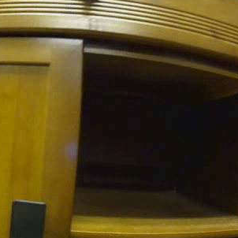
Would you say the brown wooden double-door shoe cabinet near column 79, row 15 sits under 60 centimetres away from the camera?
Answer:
Yes
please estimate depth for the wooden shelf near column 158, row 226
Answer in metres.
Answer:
The depth is 0.275 metres.
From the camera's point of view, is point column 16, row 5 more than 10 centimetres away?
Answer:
Yes
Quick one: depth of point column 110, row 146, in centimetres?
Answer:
It's roughly 58.9 centimetres from the lens.
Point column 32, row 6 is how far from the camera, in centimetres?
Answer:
25.9 centimetres from the camera.
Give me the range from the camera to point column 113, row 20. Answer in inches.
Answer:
The depth is 10.9 inches.
